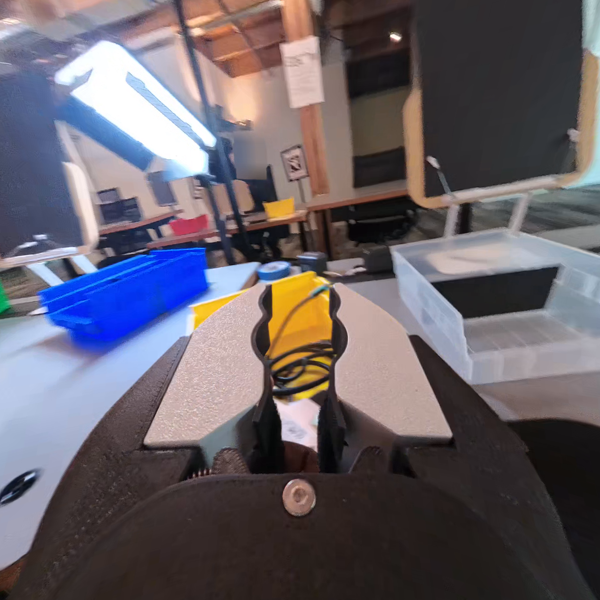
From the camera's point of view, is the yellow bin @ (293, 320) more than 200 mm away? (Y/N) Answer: Y.
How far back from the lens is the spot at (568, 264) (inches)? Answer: 15.6 in.
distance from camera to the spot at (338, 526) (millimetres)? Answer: 45 mm.
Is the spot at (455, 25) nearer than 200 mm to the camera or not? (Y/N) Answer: N.
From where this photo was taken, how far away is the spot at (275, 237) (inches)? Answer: 79.2 in.
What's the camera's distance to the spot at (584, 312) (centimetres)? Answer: 37.1 cm.
